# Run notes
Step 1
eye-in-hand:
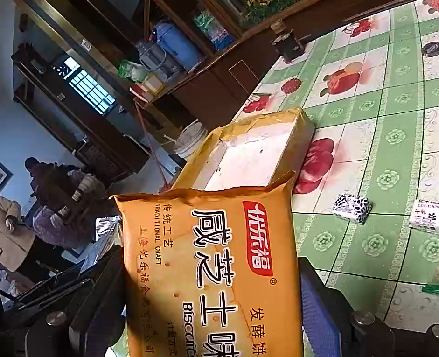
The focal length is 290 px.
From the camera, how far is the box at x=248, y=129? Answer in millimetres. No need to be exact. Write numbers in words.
Four hundred forty-five millimetres.
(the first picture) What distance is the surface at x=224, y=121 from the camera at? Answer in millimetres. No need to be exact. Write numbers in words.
One thousand eight hundred twenty-three millimetres.
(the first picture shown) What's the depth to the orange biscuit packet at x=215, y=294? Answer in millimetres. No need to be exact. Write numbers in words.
Ninety-four millimetres.
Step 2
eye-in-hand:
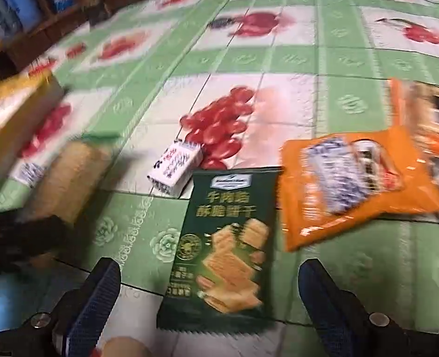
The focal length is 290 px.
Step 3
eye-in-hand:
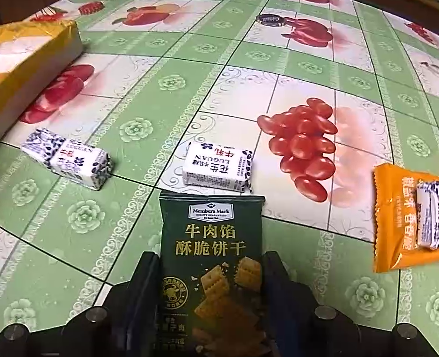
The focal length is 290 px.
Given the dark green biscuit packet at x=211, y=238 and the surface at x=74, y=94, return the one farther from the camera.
The surface at x=74, y=94.
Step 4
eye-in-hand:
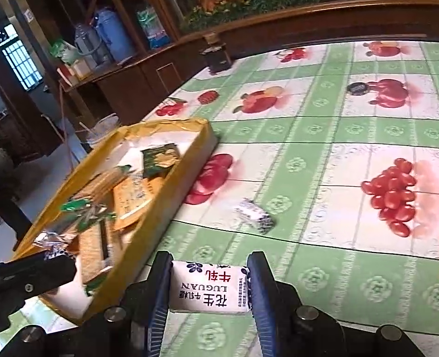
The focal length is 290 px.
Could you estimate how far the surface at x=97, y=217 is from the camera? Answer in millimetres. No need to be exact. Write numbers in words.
Three hundred thirty-seven millimetres.
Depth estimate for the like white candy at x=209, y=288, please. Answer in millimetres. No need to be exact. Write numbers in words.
One hundred sixteen millimetres.
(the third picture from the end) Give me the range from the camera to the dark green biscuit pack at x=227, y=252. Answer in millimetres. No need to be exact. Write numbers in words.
One hundred thirty-one millimetres.
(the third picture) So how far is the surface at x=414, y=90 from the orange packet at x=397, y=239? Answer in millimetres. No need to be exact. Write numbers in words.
Two hundred one millimetres.
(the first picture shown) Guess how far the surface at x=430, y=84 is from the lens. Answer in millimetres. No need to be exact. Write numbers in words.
Two hundred sixty-two millimetres.
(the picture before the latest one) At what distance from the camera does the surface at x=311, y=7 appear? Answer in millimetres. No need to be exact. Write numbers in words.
Three hundred sixty-seven millimetres.
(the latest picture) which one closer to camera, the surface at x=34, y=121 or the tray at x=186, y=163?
The tray at x=186, y=163.
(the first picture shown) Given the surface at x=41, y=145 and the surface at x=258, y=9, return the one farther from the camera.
The surface at x=41, y=145.
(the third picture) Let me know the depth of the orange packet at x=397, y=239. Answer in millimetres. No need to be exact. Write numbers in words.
One hundred twenty-three millimetres.
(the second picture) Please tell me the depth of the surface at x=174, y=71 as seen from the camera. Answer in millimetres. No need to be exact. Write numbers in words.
Two hundred seventy-eight millimetres.
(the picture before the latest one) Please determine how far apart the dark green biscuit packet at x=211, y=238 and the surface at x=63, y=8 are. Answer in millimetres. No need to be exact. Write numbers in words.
Five hundred three millimetres.
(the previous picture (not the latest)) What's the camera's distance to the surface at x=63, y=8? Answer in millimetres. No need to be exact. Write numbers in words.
Three hundred eighty-seven millimetres.
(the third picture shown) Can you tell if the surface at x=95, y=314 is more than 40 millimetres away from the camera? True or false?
True.
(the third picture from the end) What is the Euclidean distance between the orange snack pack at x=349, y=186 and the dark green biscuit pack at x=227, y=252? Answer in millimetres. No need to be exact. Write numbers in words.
Sixty-five millimetres.
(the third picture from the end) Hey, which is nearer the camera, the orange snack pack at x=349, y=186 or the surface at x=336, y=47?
The orange snack pack at x=349, y=186.
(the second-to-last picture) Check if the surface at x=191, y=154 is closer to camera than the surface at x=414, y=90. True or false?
True.
